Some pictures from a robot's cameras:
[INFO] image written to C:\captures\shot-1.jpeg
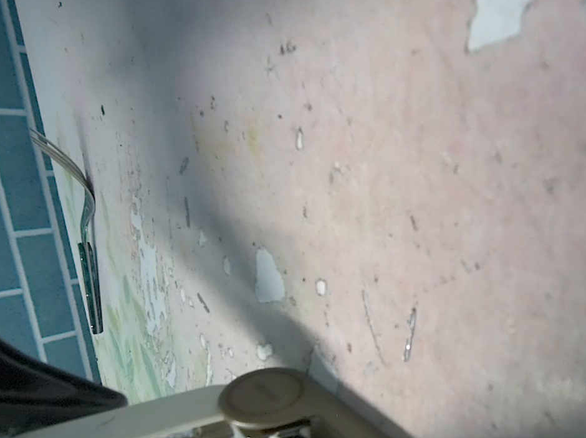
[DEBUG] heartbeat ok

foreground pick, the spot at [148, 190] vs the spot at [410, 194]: the spot at [410, 194]
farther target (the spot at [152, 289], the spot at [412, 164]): the spot at [152, 289]
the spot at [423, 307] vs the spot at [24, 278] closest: the spot at [423, 307]
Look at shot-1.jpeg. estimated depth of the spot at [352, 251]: 4.0 inches
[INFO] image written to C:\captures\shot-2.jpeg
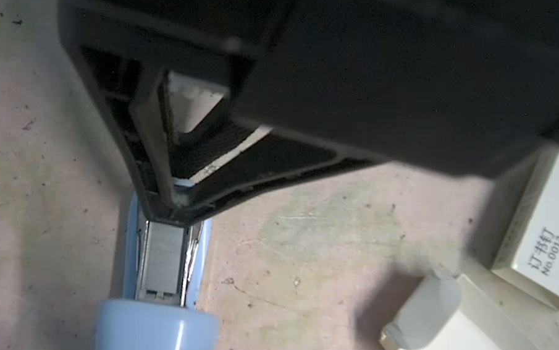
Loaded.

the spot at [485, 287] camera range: 6.7 inches
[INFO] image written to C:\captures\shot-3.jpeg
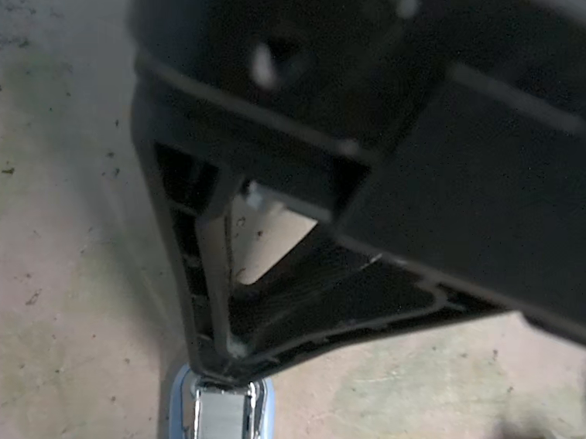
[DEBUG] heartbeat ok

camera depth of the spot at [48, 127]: 5.8 inches
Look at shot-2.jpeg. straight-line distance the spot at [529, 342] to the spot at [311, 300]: 2.8 inches
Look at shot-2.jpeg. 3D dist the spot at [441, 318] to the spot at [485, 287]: 1.5 inches
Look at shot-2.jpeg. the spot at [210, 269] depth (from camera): 5.7 inches
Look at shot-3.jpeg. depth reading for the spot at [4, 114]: 5.8 inches
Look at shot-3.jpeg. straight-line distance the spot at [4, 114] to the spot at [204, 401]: 3.8 inches
